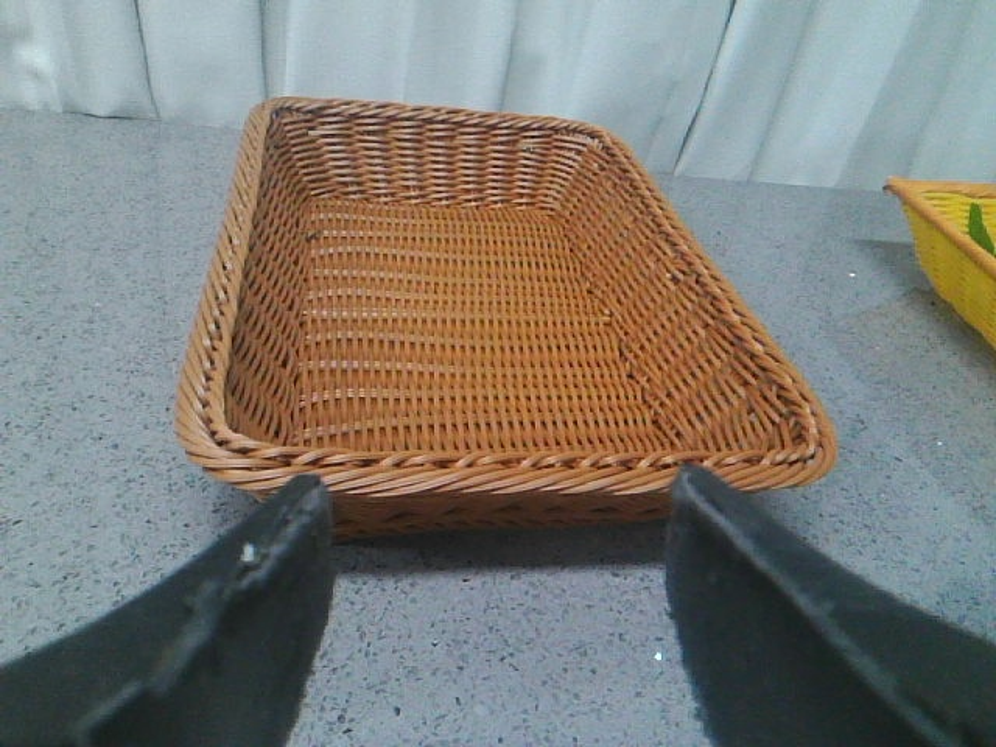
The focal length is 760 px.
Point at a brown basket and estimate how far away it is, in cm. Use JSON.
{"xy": [514, 469], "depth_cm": 25.6}
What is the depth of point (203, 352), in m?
0.276
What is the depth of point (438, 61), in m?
0.597
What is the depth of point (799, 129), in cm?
66.2
